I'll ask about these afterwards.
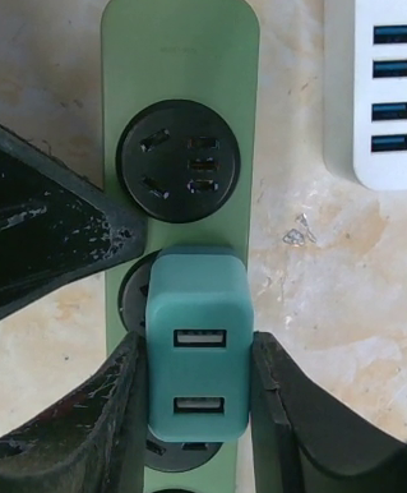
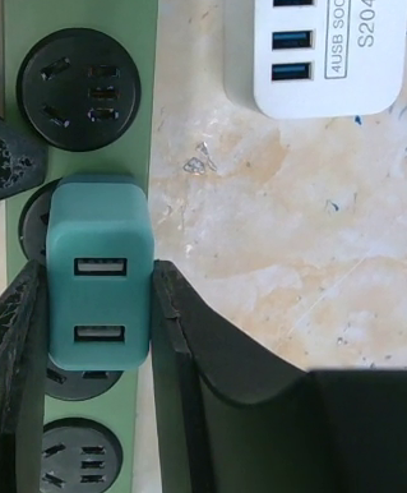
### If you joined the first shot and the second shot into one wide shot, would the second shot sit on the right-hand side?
yes

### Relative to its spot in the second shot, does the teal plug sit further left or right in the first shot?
right

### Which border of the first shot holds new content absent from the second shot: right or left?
left

